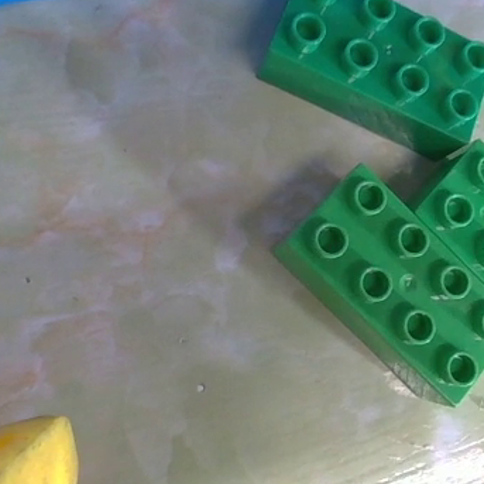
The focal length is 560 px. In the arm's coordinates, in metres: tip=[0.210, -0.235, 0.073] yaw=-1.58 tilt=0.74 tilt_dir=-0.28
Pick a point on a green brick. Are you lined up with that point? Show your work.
Green brick: pixel (385, 68)
Going straight down, the gripper lands at: (230, 387)
Offset right in the image ≈ 0.038 m
Offset up in the image ≈ 0.088 m
Image right, in the arm's axes = (cos(yaw), sin(yaw)) = (cos(-1.58), sin(-1.58)) = (-0.009, -1.000)
Image up, in the arm's axes = (-sin(yaw), cos(yaw)) = (1.000, -0.009)
Move = offset right * image right + offset up * image up = 0.038 * (-0.009, -1.000) + 0.088 * (1.000, -0.009) = (0.088, -0.039) m
Target = tip + move = (0.210, -0.235) + (0.088, -0.039) = (0.298, -0.274) m
Length of the move = sqrt(0.088^2 + (-0.039)^2) = 0.096 m
Lined up (within 0.02 m)? 0.096 >= 0.02, so no
